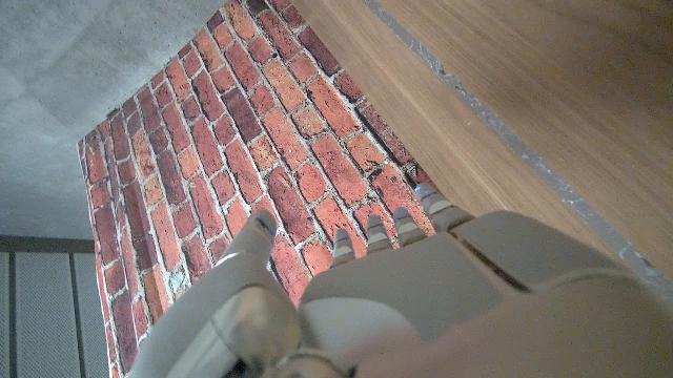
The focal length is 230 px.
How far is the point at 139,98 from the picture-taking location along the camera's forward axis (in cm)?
81.3

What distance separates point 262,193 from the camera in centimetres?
57.4

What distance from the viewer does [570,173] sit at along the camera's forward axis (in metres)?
0.17

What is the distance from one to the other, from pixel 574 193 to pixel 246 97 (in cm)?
69.8

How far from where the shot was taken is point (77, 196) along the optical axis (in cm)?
102.8

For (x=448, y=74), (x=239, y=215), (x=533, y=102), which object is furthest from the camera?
(x=239, y=215)

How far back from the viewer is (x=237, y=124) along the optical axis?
653mm

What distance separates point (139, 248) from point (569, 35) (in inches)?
34.03

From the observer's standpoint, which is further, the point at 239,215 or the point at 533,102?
the point at 239,215

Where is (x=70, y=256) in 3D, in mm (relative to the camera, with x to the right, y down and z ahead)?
(-1323, 287, 1190)

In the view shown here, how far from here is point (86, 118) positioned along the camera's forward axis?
83.5 centimetres

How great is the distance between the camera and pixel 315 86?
0.61 m

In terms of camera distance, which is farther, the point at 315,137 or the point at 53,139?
the point at 53,139

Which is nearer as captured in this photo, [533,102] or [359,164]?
[533,102]

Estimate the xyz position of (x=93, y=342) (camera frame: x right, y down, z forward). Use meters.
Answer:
(-1.087, 0.619, 1.069)

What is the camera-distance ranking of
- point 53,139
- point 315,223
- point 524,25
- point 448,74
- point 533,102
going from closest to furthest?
point 524,25 < point 533,102 < point 448,74 < point 315,223 < point 53,139

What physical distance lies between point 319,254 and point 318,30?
1.681 ft

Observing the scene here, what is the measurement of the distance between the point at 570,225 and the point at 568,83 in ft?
0.41

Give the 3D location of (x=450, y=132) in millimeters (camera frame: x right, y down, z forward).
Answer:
(148, -71, 290)

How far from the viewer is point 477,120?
0.744ft

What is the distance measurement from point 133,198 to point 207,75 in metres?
0.41

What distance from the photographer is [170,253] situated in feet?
2.01

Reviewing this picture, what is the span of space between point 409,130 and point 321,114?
245 millimetres
